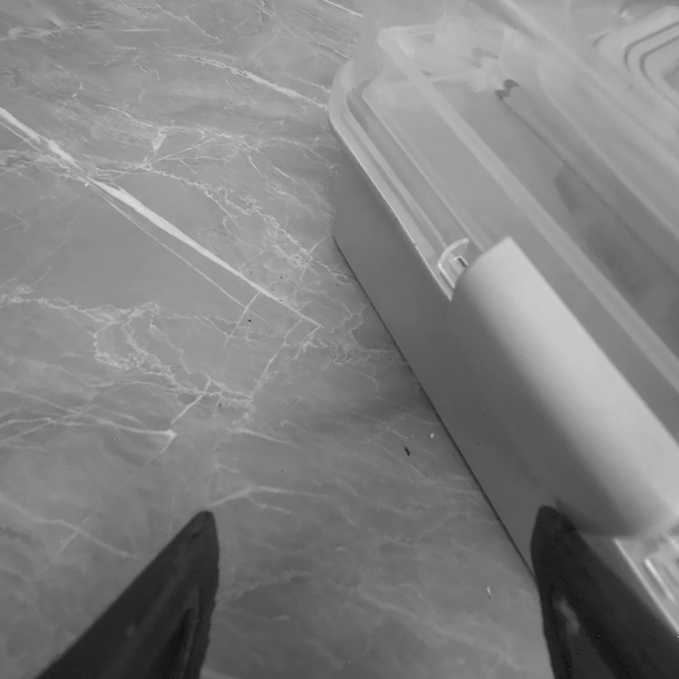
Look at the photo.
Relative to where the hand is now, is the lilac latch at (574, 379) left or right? right
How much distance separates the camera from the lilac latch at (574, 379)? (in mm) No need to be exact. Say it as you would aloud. eighty-two millimetres
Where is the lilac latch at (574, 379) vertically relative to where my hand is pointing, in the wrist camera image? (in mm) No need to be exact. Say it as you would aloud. up thirty-seven millimetres
